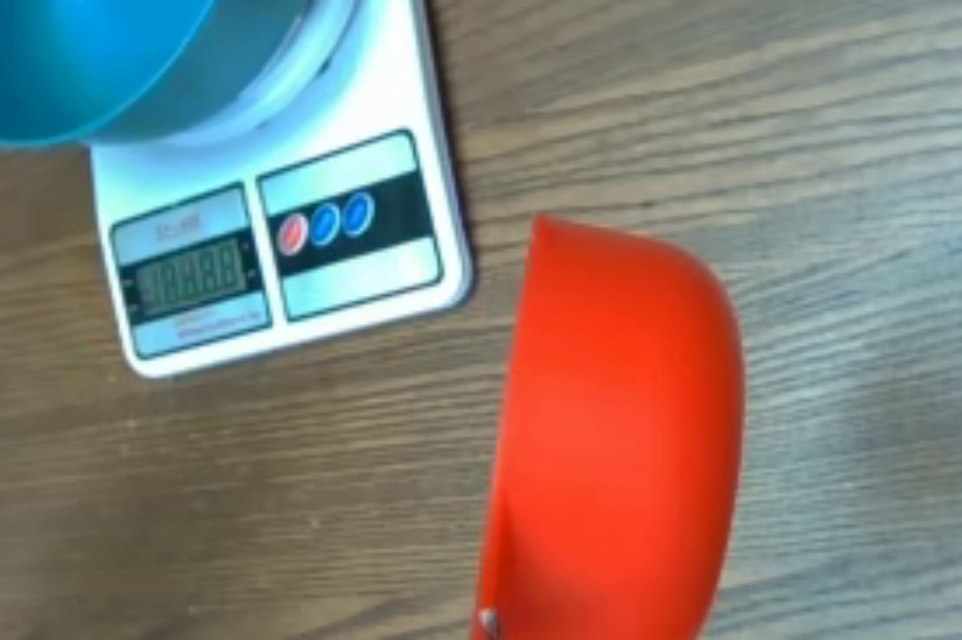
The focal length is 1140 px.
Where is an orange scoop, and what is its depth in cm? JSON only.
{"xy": [620, 407], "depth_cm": 12.3}
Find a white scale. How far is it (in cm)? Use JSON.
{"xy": [281, 218], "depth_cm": 41.6}
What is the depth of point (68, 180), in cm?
49.0
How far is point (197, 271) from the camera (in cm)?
43.3
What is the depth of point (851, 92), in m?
0.351
